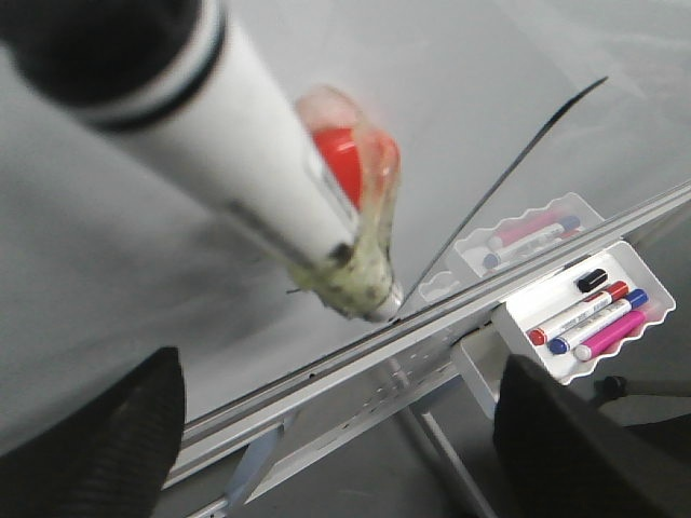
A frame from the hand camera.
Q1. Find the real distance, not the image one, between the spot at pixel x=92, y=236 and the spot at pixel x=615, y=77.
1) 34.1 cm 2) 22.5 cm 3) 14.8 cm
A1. 3) 14.8 cm

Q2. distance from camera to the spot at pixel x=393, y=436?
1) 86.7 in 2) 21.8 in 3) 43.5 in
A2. 3) 43.5 in

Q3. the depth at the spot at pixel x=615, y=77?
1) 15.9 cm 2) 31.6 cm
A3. 1) 15.9 cm

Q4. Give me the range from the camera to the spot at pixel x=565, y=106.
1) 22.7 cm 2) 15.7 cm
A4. 2) 15.7 cm

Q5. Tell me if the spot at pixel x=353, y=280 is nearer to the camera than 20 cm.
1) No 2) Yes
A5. 2) Yes

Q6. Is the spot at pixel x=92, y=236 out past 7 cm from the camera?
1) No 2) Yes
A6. 2) Yes

